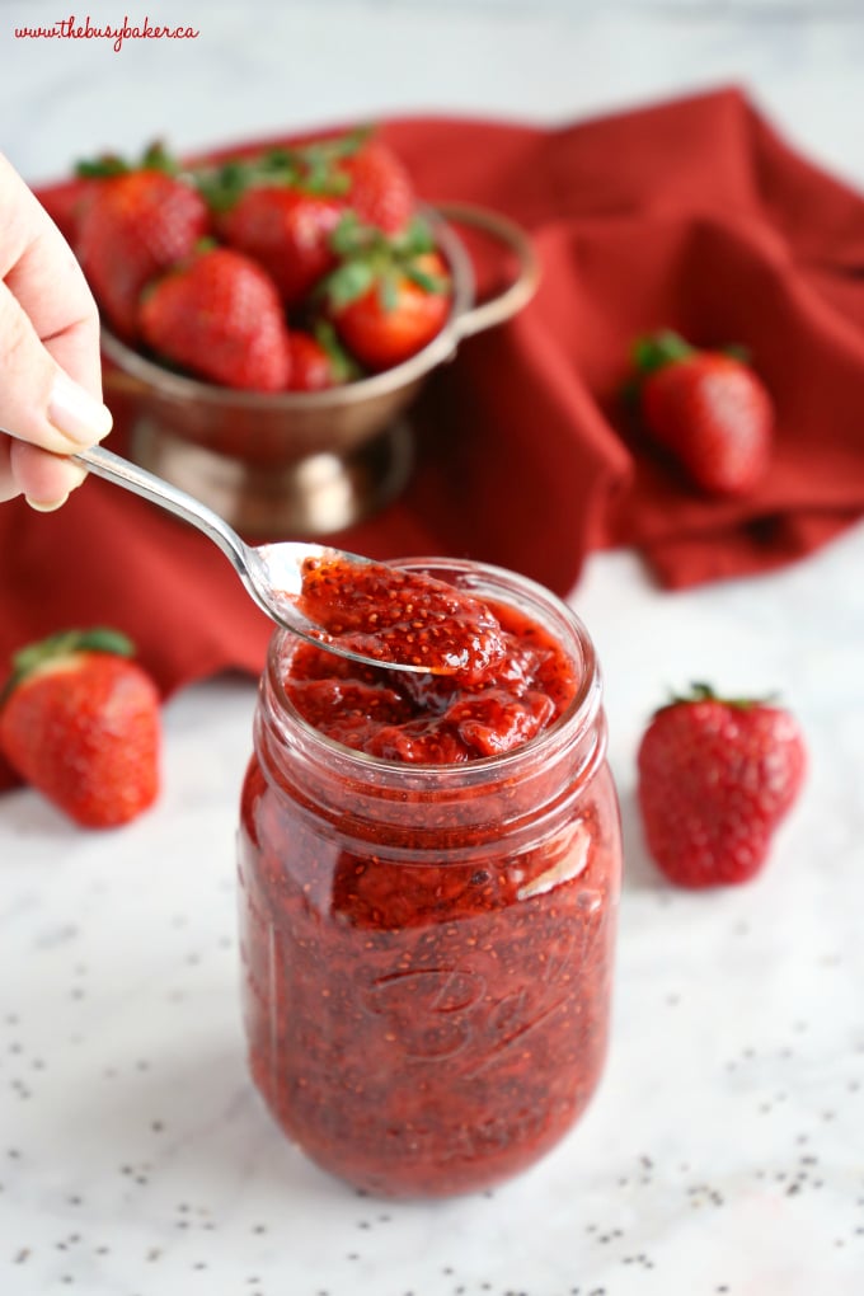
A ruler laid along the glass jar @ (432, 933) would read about 132 mm.
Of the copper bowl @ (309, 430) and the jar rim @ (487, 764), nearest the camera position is the jar rim.
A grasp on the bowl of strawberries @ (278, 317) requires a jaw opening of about 120 mm.
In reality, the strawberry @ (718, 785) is 39 mm wide.
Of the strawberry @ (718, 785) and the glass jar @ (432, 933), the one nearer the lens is the glass jar.
